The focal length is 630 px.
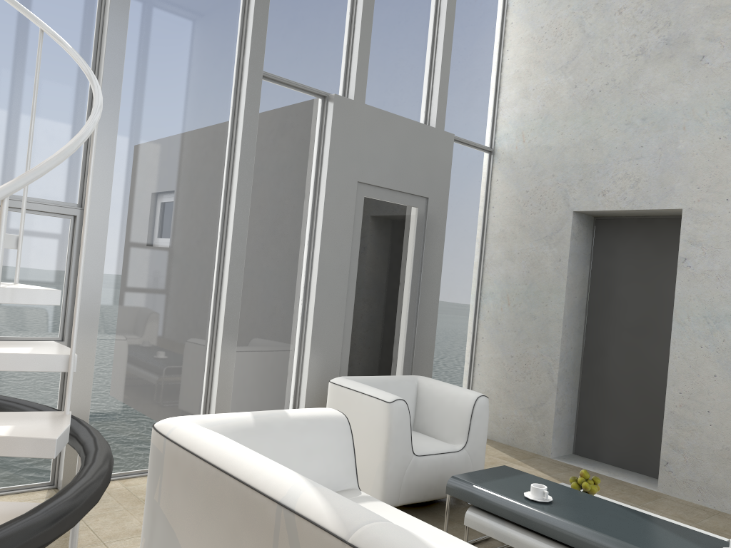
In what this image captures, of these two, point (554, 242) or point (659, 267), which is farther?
point (554, 242)

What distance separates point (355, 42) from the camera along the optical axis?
4.83 meters

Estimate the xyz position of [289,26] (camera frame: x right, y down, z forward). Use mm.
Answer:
(-542, -1769, 4515)

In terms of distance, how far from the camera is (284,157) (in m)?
4.54

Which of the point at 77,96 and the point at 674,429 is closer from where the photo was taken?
the point at 77,96

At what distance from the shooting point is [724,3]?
458 cm

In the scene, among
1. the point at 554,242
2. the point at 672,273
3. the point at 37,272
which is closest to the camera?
the point at 37,272

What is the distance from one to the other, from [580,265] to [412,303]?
1.50 metres

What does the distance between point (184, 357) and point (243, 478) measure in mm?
2250

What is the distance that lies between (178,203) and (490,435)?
3526mm

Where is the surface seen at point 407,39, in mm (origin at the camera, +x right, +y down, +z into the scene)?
(354, -1956, 5279)

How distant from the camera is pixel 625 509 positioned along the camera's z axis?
2.98m

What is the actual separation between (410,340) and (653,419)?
6.71ft

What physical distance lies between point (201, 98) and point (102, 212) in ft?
3.35

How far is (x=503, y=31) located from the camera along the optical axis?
19.9 ft

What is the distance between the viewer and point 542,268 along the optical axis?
5.55 m

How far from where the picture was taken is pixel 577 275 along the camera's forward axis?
5468 mm

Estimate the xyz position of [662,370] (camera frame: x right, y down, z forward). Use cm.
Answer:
(237, 77, 505)

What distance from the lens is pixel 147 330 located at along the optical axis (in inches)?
156

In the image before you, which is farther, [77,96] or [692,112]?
[692,112]

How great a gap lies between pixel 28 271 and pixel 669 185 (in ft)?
14.4

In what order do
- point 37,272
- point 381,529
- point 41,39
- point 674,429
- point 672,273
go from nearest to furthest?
1. point 381,529
2. point 41,39
3. point 37,272
4. point 674,429
5. point 672,273

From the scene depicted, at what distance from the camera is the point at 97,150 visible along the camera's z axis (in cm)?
359
